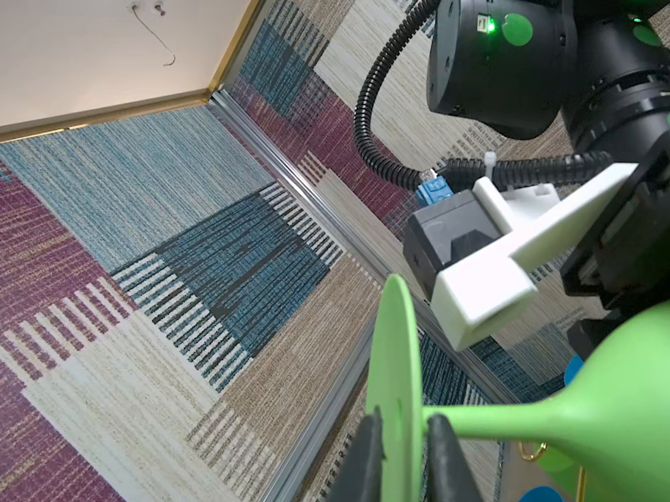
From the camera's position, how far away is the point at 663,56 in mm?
160

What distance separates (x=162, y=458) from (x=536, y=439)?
20.60 inches

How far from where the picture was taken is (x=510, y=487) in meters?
0.74

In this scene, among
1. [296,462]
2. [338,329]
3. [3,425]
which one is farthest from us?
[338,329]

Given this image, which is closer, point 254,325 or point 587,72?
point 587,72

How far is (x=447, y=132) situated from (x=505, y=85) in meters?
0.58

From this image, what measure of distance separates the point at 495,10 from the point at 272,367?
23.50 inches

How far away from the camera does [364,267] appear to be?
0.92 metres

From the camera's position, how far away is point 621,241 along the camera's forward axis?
0.451ft

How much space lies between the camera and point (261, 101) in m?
0.89

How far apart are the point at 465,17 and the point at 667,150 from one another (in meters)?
0.10

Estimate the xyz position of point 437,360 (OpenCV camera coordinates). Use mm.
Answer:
(234, 227, 896)

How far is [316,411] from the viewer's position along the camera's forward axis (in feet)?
2.02

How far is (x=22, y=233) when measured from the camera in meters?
0.57

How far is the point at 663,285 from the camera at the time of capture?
0.14 meters

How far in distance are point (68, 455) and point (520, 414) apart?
519 mm

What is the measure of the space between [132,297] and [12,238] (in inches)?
5.68

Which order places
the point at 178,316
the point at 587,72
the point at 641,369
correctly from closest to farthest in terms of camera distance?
the point at 641,369
the point at 587,72
the point at 178,316

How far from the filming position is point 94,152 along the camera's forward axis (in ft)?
2.25

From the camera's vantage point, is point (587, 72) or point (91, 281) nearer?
point (587, 72)

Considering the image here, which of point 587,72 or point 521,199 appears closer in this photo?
point 521,199

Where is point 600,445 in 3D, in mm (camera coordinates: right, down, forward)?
(74, 51, 105)

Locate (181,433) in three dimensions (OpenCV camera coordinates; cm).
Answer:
(-18.1, 20.7, 56.1)
